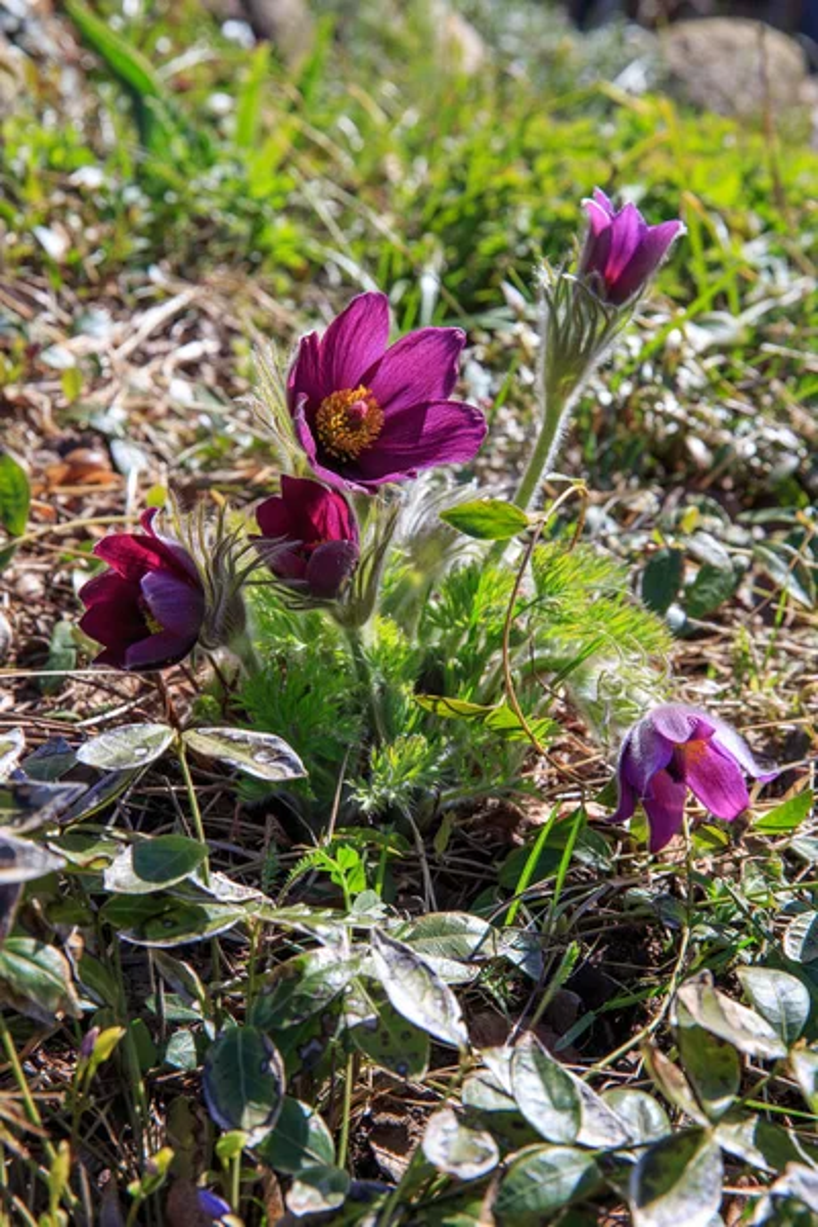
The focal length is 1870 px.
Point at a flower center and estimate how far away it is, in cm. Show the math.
Location: (348, 422)
Edge pixels: (330, 455), (367, 389)
Span in pixels = √((367 − 330)² + (455 − 389)²) = 76 px
True span ≈ 2.2 cm
Depth = focal length × true span / span in pixels = 1870 × 2.2 / 76 = 54.1 cm
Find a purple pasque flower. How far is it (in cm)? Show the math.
Location: (379, 399)
Edge pixels: (295, 360), (479, 446)
Span in pixels = √((479 − 295)² + (446 − 360)²) = 203 px
True span ≈ 5.9 cm
Depth = focal length × true span / span in pixels = 1870 × 5.9 / 203 = 54.3 cm
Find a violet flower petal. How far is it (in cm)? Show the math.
Location: (422, 440)
Edge pixels: (350, 471), (483, 418)
Span in pixels = √((483 − 350)² + (471 − 418)²) = 143 px
True span ≈ 4.1 cm
Depth = focal length × true span / span in pixels = 1870 × 4.1 / 143 = 53.6 cm
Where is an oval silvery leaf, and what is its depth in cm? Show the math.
Location: (248, 751)
Edge pixels: (183, 735), (303, 767)
Span in pixels = √((303 − 183)² + (767 − 735)²) = 124 px
True span ≈ 3.5 cm
Depth = focal length × true span / span in pixels = 1870 × 3.5 / 124 = 52.8 cm
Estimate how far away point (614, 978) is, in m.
0.566
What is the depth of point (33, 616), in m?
0.669
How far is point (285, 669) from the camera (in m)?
0.577
